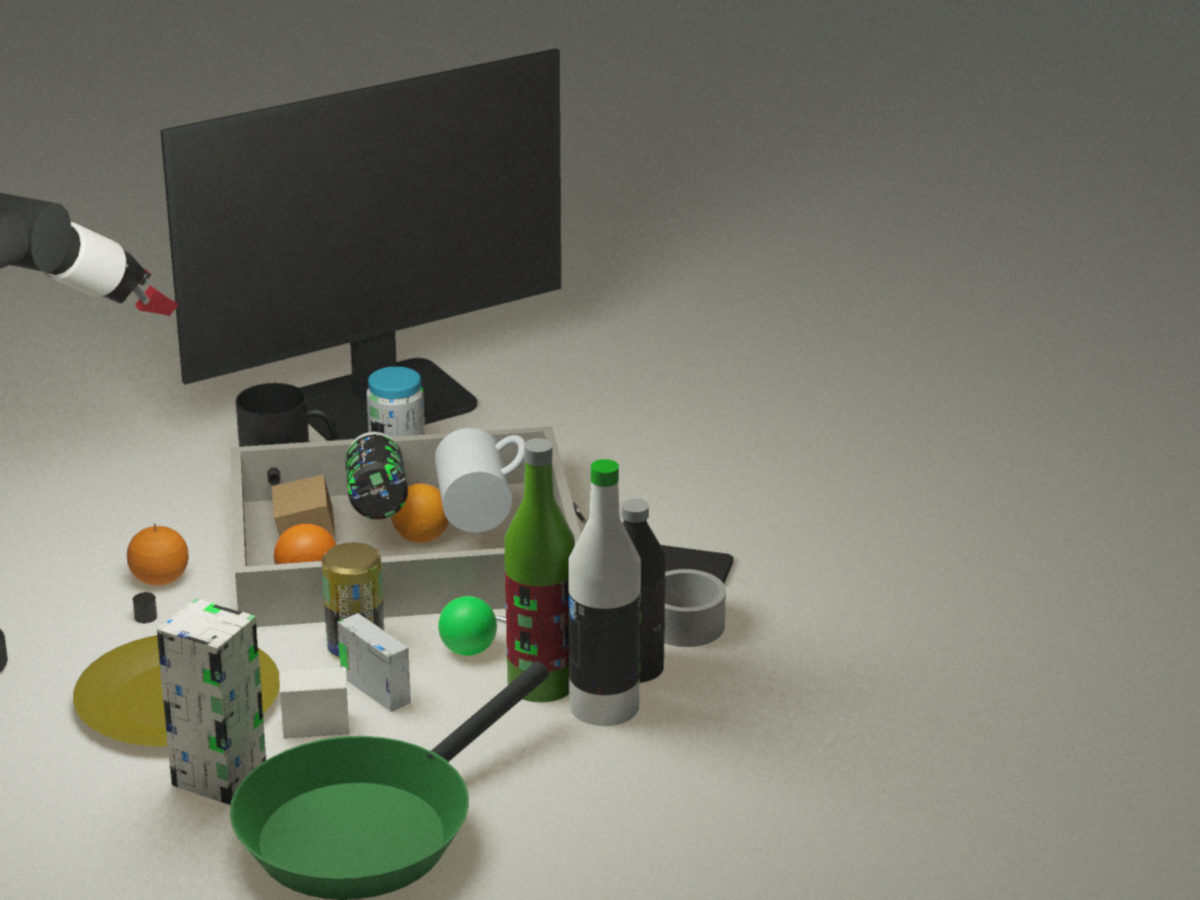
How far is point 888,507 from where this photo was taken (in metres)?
3.234

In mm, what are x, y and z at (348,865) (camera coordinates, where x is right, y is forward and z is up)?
(-251, 2597, -414)

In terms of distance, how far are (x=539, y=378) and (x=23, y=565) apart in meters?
0.781

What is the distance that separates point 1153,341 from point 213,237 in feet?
4.346

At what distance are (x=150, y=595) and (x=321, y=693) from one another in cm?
33.1

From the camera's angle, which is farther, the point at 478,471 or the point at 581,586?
the point at 478,471

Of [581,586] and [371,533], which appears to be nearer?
[581,586]

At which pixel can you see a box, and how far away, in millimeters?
(211,698), 2634 millimeters

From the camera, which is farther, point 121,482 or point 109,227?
point 109,227

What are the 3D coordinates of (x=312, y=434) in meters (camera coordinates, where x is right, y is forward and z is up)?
(-0.376, 3.402, 0.020)

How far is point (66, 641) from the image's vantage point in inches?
116.74

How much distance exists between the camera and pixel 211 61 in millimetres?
4632

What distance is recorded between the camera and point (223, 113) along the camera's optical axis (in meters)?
4.410

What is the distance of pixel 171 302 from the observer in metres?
3.130

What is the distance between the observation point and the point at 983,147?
14.030ft

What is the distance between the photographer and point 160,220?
4.014 meters

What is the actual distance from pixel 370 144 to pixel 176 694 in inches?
35.94

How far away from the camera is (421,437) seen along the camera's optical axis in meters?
3.237
